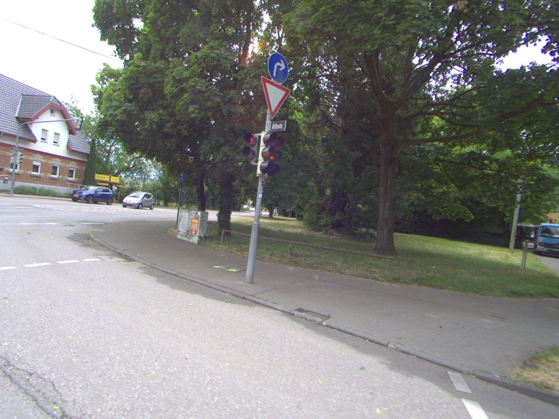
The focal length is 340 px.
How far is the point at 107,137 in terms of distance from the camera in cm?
1251

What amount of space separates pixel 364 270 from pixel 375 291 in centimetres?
194

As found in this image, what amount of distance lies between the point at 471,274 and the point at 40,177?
35397 millimetres

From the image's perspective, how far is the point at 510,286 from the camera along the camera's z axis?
980 cm

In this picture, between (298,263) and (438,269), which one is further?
(438,269)

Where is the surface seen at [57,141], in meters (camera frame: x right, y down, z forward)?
(-21.81, -6.42, 32.94)

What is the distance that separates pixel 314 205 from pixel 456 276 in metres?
17.0

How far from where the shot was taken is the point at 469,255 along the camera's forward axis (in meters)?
18.5

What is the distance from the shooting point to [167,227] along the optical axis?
16427 millimetres

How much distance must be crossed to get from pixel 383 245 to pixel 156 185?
45.9 metres

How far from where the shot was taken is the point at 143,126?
1104cm

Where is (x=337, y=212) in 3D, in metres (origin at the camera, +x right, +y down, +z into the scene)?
(3.93, 0.18, 23.74)

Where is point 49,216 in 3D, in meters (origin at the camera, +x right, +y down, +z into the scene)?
(-10.73, 0.30, 15.54)

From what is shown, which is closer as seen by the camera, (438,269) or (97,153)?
(438,269)

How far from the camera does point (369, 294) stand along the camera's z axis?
743 centimetres

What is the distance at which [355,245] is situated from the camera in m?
17.1

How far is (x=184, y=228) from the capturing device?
1243 centimetres

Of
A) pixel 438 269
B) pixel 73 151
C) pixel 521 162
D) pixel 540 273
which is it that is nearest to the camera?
pixel 438 269

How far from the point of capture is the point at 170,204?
54763 millimetres

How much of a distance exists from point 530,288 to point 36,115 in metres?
36.2

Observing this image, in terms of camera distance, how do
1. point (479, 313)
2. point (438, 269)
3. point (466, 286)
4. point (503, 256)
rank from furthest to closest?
point (503, 256) → point (438, 269) → point (466, 286) → point (479, 313)

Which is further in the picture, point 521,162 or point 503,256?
point 503,256

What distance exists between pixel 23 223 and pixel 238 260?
861 centimetres
